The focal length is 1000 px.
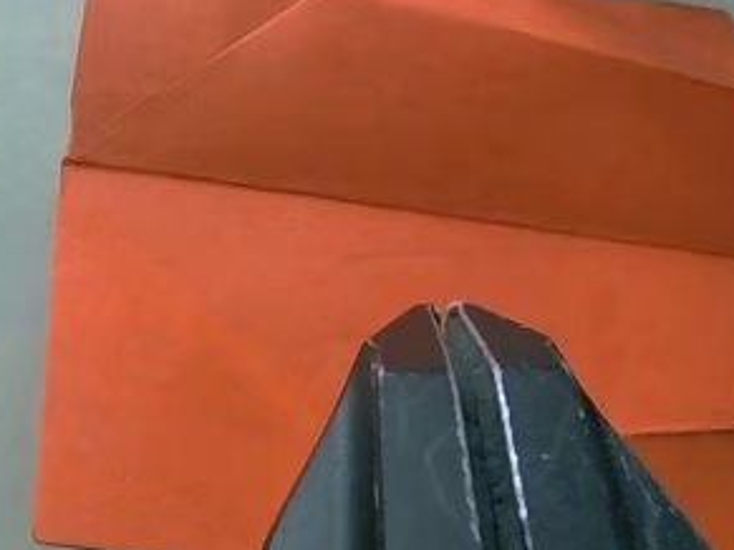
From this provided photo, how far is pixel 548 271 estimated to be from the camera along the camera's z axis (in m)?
0.148

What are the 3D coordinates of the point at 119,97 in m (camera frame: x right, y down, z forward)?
(-0.034, -0.024, 0.136)

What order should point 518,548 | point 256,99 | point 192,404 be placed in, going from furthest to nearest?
point 256,99
point 192,404
point 518,548

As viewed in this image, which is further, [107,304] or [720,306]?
[720,306]

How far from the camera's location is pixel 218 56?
144 millimetres

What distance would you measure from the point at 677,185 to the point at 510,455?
11.2cm

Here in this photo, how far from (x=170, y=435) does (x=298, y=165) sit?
1.86 inches

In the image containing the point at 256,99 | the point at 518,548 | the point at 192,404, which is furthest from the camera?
the point at 256,99

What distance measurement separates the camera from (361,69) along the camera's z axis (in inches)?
5.91

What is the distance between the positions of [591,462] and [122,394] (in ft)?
0.197

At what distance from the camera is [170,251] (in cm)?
12.5

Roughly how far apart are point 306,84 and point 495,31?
0.036m

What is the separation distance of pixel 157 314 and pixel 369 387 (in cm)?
5.1

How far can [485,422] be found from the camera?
0.069 meters

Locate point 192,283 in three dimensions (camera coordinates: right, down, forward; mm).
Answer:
(-21, 1, 122)

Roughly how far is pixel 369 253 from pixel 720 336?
0.195ft

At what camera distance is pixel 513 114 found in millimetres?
157

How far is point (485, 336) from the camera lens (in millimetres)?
77

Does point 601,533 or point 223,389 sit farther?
point 223,389

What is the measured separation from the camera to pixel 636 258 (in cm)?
15.7

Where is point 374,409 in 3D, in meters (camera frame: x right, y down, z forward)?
(0.001, 0.009, 0.070)

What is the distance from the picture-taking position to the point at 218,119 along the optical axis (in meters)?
0.139

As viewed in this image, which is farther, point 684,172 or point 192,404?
point 684,172
